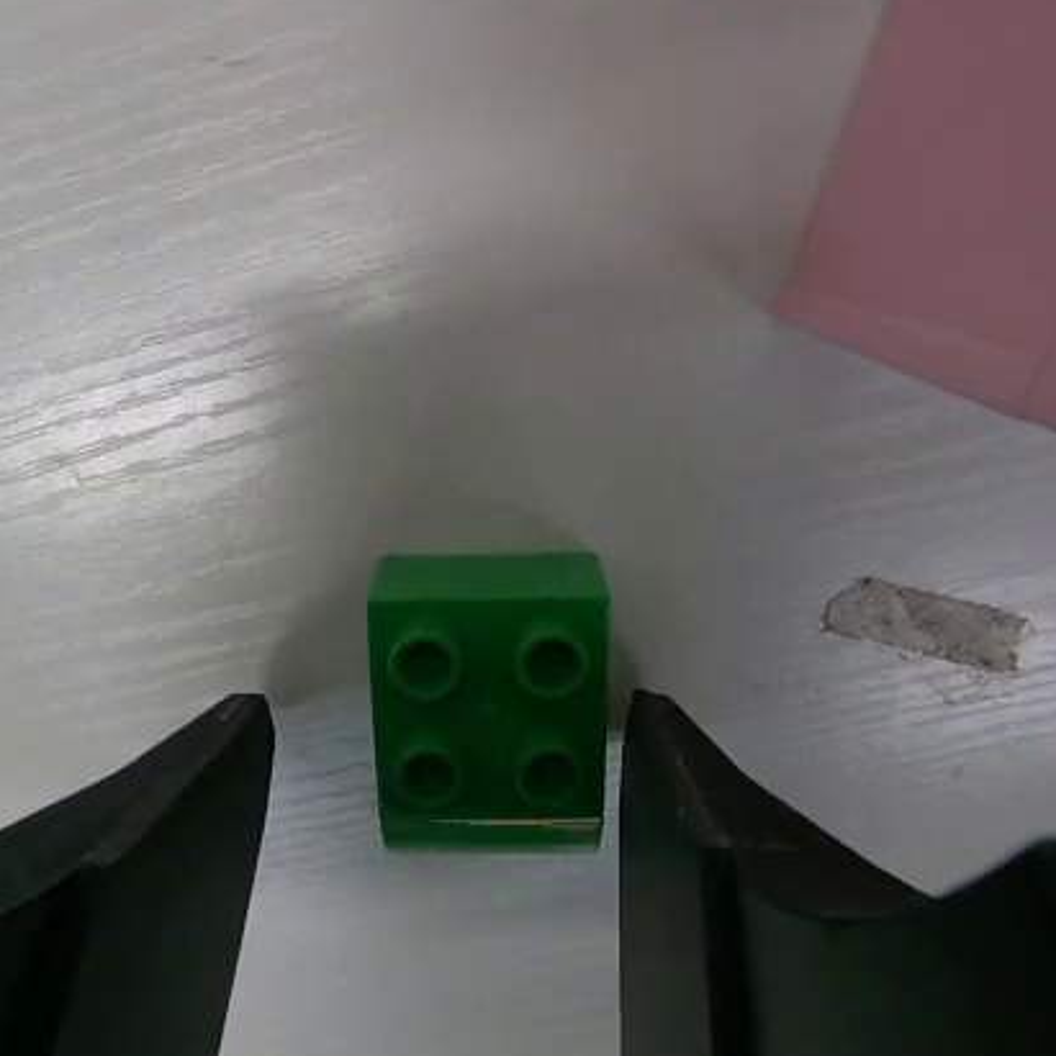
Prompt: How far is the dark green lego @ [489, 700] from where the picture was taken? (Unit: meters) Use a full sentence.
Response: The distance between the lens and the dark green lego @ [489, 700] is 0.138 meters.

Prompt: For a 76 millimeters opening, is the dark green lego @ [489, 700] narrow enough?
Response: yes

